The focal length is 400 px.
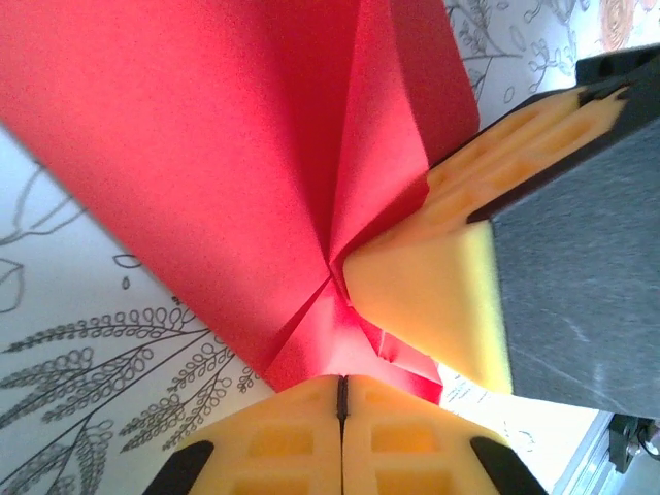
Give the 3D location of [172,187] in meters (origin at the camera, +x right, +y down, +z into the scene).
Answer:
(-0.029, -0.011, 0.071)

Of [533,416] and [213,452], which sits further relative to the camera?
[533,416]

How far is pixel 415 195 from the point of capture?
91 mm

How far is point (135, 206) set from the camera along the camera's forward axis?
68mm

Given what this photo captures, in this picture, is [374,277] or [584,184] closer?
[584,184]

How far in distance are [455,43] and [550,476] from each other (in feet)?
0.861

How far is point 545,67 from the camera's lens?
0.143 meters

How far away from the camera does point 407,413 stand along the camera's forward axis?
7.1 cm

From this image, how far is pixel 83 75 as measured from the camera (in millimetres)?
60

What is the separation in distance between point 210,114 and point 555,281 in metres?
0.067

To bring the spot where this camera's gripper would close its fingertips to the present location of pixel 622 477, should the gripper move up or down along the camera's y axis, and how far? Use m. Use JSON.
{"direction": "down", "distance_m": 0.187}

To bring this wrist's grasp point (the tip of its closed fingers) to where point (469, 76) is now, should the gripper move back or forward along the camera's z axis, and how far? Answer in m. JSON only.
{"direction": "forward", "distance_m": 0.024}

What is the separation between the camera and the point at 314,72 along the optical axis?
0.084 m

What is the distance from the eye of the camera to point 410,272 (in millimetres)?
79

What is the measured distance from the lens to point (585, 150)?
0.203 ft

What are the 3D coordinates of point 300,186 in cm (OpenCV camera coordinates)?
(-0.7, -1.4, 8.8)

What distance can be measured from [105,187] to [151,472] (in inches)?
2.26

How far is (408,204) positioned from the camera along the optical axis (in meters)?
0.091

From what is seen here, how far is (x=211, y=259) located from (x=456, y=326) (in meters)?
0.049

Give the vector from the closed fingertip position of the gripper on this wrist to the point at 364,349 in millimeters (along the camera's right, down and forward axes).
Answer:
(7, -6, 18)

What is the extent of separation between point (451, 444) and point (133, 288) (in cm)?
5.9

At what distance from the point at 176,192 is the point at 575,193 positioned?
0.066 meters

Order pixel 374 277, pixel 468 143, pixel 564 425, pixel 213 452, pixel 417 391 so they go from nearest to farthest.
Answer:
pixel 213 452
pixel 374 277
pixel 468 143
pixel 417 391
pixel 564 425

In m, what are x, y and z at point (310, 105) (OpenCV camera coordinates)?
(-0.005, -0.030, 0.085)

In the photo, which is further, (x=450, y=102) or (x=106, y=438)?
(x=450, y=102)

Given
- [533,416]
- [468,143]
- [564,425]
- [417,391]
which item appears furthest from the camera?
[564,425]

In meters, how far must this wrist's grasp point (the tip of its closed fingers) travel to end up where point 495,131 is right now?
0.075
